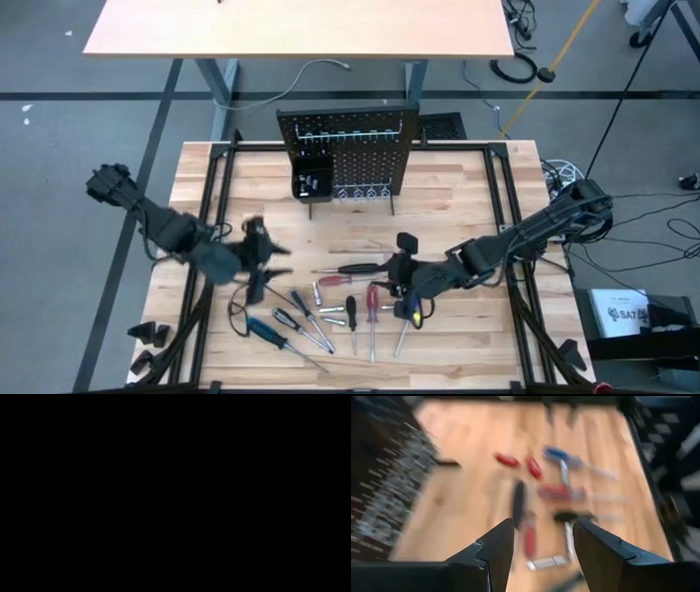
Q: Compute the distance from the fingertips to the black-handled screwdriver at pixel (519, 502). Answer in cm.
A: The fingertips are 27.2 cm from the black-handled screwdriver at pixel (519, 502).
